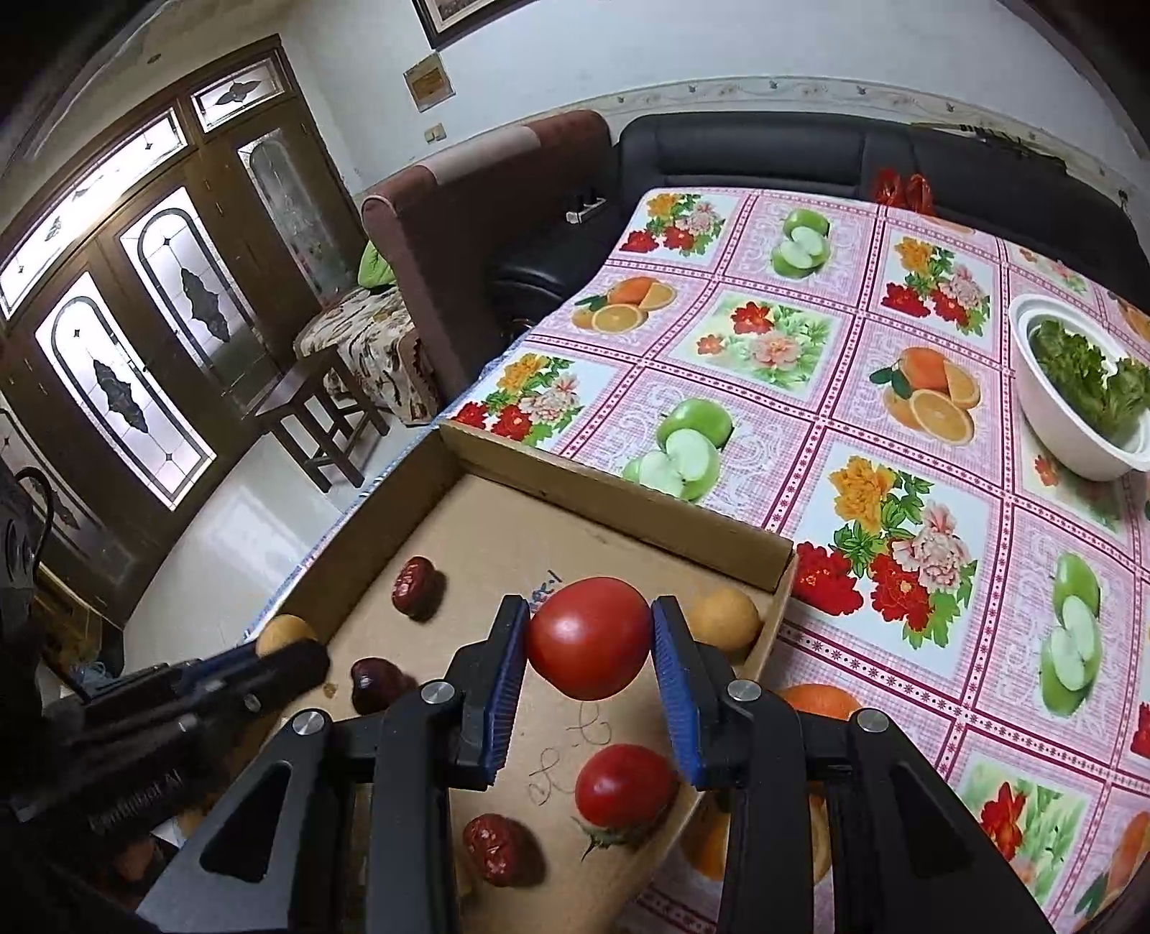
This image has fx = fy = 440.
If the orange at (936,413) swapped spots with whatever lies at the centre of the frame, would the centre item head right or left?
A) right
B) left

A

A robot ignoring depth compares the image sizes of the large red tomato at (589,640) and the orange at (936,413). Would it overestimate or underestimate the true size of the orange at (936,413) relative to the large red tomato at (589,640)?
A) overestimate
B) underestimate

B

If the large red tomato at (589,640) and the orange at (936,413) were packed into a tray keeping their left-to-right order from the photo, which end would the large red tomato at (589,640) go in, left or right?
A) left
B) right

A

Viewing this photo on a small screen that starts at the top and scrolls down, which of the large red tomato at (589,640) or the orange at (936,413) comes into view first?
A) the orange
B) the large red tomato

A

